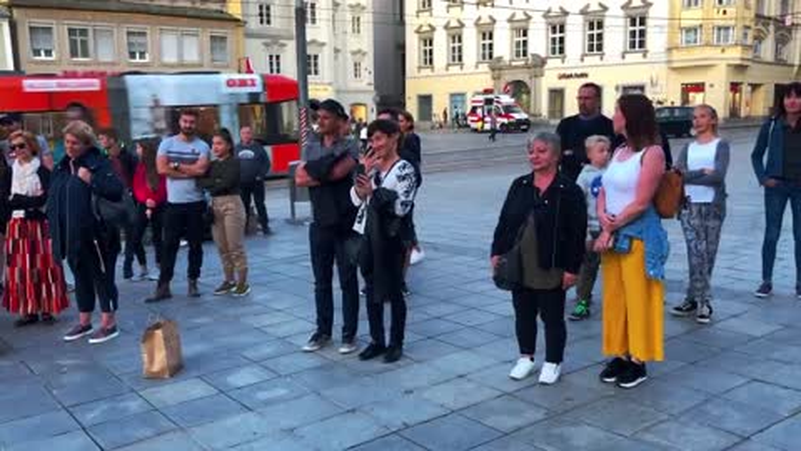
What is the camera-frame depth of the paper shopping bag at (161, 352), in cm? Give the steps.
Opposite edges: (162, 318), (162, 378)
Physical size across the view ≈ 39.7 cm
Apparent size = 378 - 318 = 60 px
Focal length ≈ 750 px
Distance = focal length * physical size / apparent size = 750 * 39.7 / 60 = 496.3 cm
